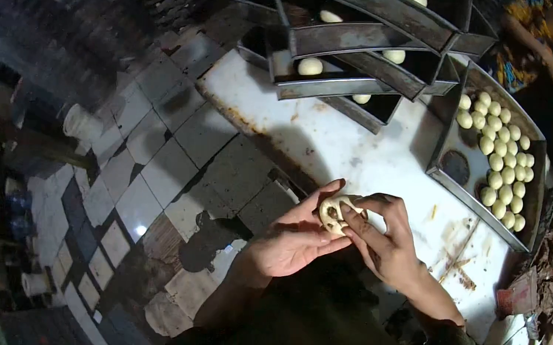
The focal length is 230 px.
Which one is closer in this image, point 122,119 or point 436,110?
point 436,110

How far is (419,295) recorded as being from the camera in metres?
0.232

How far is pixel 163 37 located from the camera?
1.792 m

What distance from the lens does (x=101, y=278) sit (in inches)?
54.08

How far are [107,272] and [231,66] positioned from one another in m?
1.852

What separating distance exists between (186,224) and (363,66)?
54.80 inches

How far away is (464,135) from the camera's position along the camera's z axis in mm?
447

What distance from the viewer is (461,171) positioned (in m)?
0.434

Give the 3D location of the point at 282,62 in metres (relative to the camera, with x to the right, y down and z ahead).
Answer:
(0.011, -0.242, 0.466)

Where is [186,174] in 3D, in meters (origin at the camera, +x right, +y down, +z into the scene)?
(-0.598, 0.007, 1.462)

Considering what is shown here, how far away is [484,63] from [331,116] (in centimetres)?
90.2

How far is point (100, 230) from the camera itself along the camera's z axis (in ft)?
4.799

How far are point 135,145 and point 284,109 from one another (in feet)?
5.190

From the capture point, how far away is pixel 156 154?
153.0cm

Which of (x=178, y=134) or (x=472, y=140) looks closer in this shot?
(x=472, y=140)

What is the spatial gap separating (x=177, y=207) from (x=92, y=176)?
1.032 meters

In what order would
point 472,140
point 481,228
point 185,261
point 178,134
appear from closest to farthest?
point 481,228 → point 472,140 → point 185,261 → point 178,134

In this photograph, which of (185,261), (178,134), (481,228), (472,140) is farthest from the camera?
(178,134)

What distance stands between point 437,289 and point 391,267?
0.136 metres

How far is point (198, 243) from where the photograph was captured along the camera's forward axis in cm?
138.4

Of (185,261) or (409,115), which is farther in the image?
(185,261)

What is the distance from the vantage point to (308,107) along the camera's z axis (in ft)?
1.690

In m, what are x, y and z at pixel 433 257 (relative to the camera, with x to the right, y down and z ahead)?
(0.350, 0.190, 0.401)
